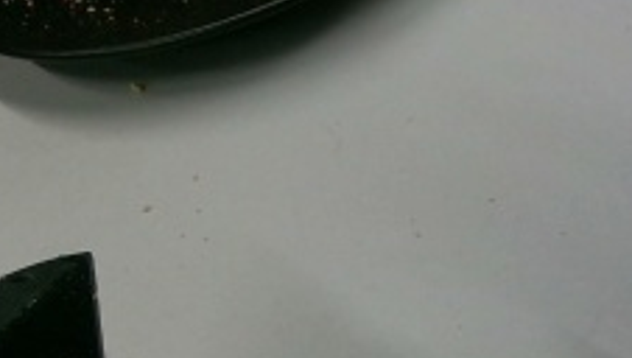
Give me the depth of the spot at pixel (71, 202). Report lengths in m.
0.174 metres
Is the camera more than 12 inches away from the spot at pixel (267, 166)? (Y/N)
N
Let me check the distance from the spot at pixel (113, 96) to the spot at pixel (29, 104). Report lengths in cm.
3.1 centimetres
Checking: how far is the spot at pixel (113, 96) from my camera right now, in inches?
7.9 inches
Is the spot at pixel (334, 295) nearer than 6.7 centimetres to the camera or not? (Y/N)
N
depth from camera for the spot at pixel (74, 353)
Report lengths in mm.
83 millimetres
